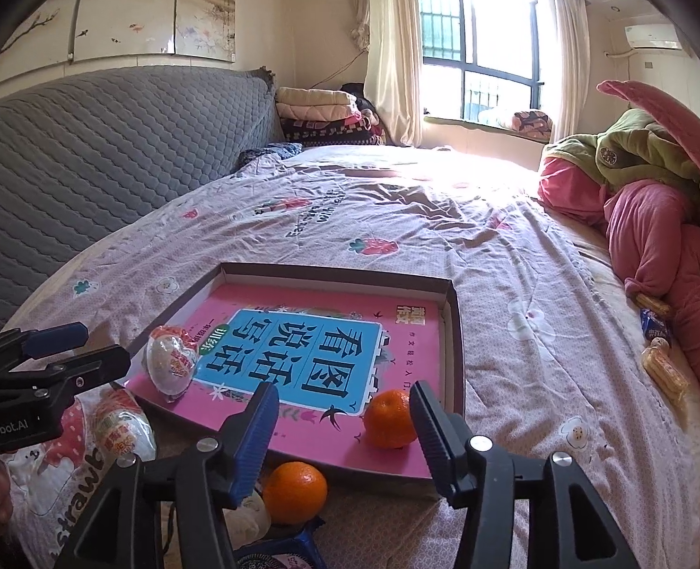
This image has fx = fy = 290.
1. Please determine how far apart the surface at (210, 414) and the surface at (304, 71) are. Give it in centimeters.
293.0 cm
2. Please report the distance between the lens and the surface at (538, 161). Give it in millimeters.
2256 mm
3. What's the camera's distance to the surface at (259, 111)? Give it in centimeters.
139.2 cm
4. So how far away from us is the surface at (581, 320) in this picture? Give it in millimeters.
281 mm
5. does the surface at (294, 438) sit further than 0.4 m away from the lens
no
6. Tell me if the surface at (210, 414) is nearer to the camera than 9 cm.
no
